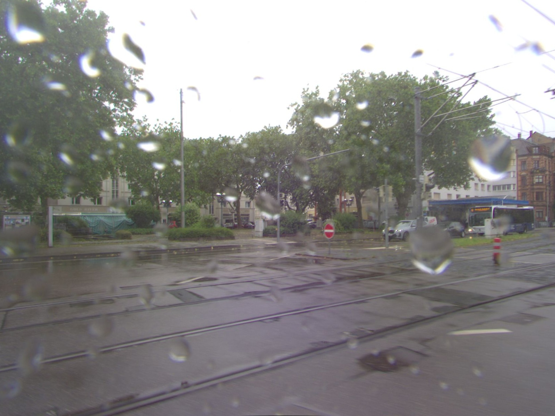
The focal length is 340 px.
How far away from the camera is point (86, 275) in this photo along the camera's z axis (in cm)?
971

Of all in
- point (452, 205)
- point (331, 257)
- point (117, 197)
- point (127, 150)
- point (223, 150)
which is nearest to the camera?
point (331, 257)

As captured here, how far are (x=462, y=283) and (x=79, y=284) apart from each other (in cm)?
907

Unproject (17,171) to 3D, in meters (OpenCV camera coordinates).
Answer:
(-21.60, -2.90, 28.56)

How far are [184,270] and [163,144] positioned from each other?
4708 centimetres

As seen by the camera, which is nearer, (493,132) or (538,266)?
(538,266)

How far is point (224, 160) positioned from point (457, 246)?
160 ft

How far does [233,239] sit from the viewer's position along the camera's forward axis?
28.1 m

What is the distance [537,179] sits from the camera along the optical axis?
75.2 meters

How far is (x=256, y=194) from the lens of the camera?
80.0 m

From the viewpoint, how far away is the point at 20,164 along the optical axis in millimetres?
28356

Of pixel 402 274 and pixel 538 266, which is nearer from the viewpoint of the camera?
pixel 402 274

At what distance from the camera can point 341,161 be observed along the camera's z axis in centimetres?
4036

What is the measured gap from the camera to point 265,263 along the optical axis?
11965mm

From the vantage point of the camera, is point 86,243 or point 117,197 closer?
point 86,243

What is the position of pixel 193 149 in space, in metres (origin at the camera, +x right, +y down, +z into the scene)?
(-12.77, -8.44, 51.96)

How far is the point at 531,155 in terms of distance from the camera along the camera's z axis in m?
76.1

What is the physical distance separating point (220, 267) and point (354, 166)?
102ft

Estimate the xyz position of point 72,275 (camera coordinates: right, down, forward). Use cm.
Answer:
(-577, 183, 959)

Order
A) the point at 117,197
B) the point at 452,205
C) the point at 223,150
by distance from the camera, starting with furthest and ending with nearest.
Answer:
1. the point at 117,197
2. the point at 452,205
3. the point at 223,150

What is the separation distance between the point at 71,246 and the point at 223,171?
124 feet

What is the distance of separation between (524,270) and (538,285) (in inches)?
111

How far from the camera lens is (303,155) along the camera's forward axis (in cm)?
5400
